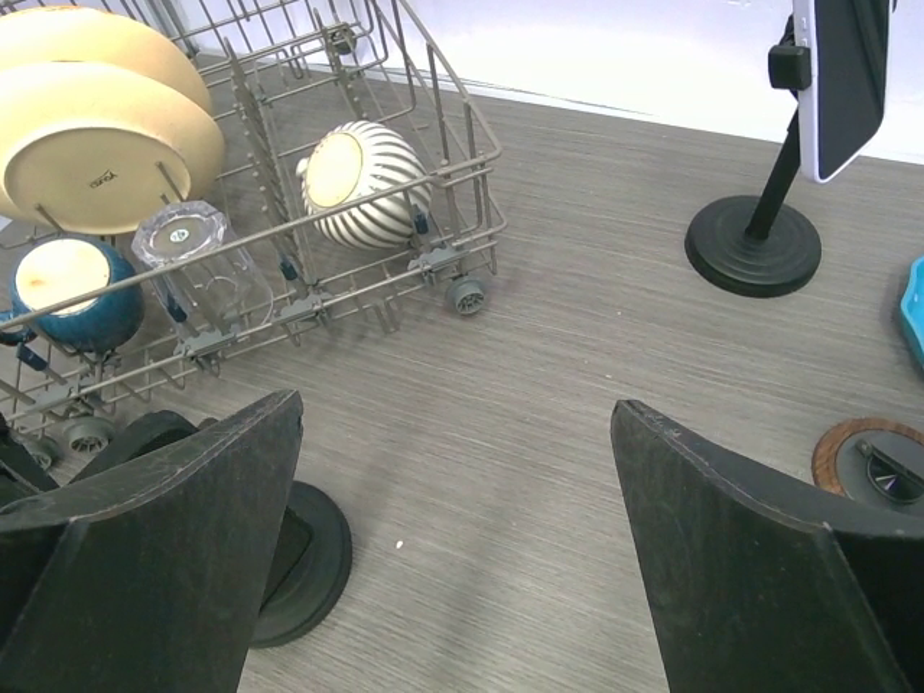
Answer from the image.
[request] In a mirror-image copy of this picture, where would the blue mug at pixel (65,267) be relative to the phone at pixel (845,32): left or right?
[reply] right
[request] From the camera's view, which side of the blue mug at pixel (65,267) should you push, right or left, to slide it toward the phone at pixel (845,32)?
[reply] left
